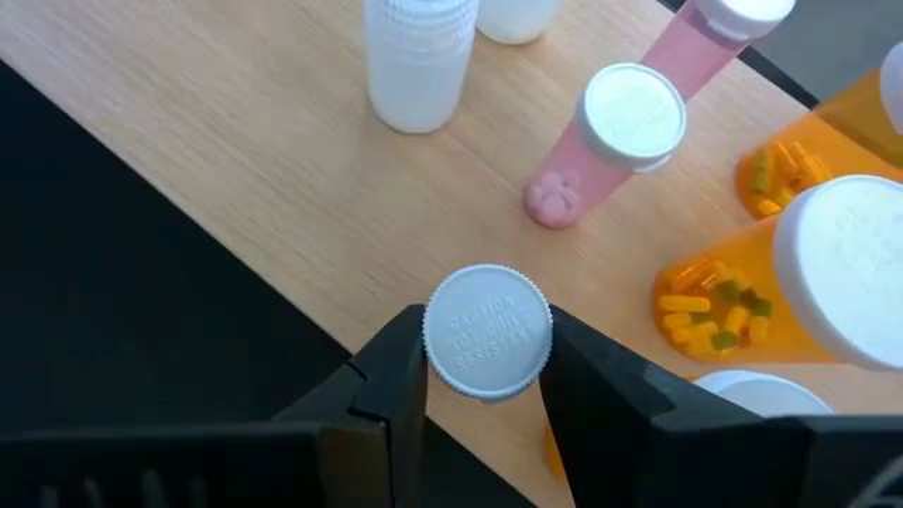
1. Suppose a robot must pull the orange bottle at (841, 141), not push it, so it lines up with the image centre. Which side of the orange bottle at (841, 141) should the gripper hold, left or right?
Left
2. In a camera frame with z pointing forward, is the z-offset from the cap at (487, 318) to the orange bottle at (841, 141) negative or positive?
Positive
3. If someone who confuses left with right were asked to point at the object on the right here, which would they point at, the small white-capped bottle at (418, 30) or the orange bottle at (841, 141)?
The small white-capped bottle
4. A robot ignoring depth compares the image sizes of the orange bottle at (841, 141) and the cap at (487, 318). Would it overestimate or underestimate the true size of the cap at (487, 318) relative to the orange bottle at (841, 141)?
Overestimate
